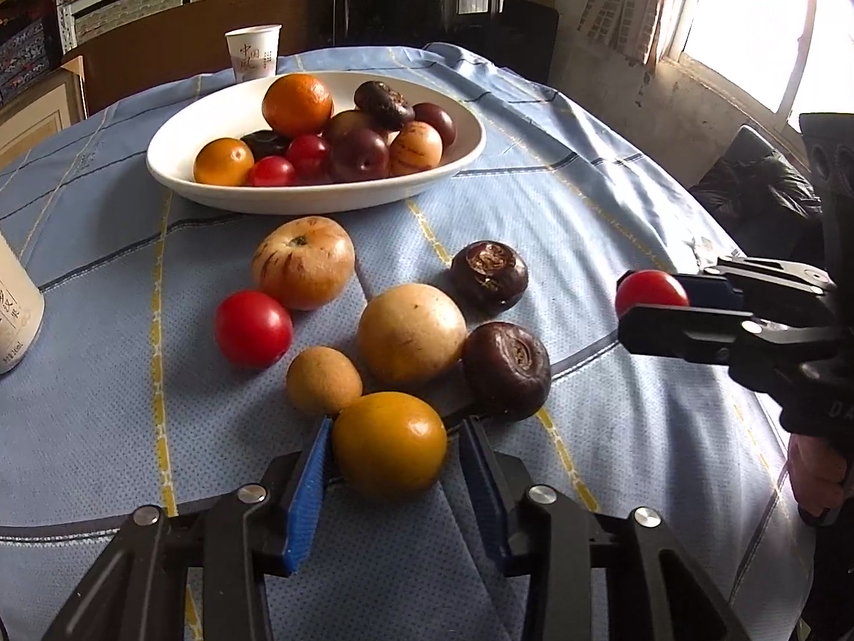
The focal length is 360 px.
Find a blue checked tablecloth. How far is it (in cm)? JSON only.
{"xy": [578, 226], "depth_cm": 23.4}
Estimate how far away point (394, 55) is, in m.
0.471
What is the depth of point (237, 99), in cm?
26.6
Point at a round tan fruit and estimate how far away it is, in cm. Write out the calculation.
Position in the image: (412, 334)
Endpoints: (361, 361), (458, 307)
Span in the image = sqrt((458 - 361)^2 + (361 - 307)^2) = 111 px
Actual span ≈ 4.4 cm
Distance from the camera = focal length * actual span / span in the image = 360 * 4.4 / 111 = 14.3 cm
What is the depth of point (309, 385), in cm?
12.4
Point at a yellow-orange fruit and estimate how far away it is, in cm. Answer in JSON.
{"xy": [390, 445], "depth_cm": 10.1}
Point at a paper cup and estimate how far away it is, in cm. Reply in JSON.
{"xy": [253, 53], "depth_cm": 31.5}
